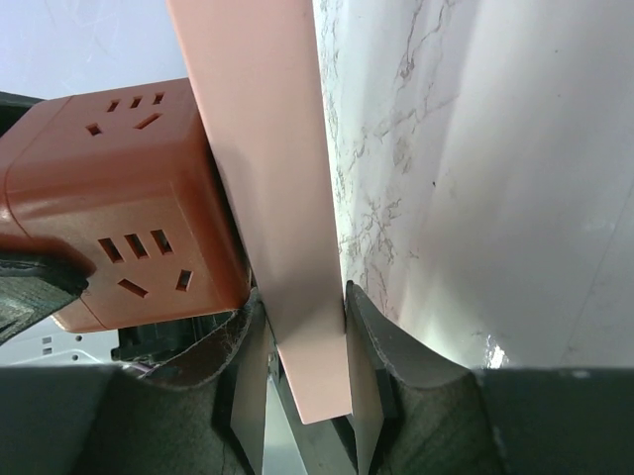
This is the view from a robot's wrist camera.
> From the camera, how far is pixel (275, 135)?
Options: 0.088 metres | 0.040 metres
0.088 metres
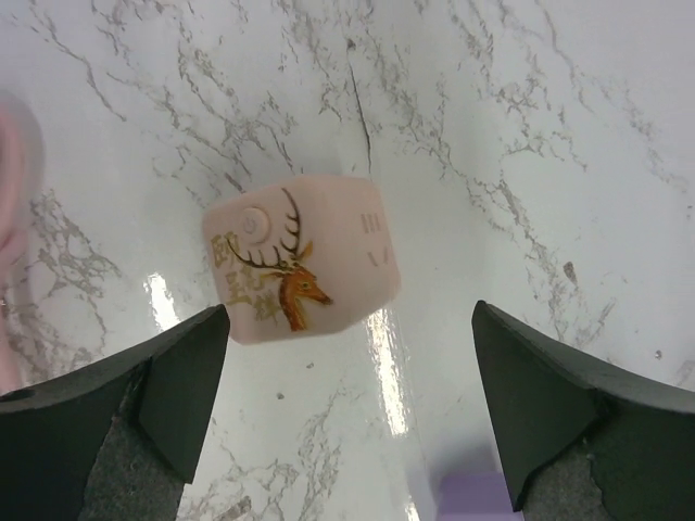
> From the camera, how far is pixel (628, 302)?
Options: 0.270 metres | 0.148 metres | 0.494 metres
0.270 metres
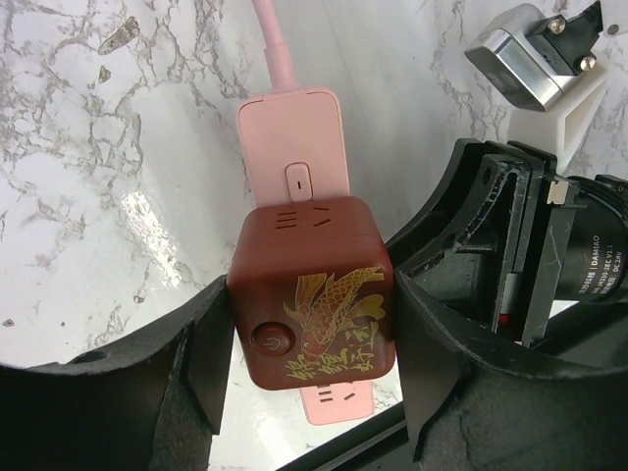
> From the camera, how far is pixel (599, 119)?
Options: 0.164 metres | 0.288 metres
0.288 metres
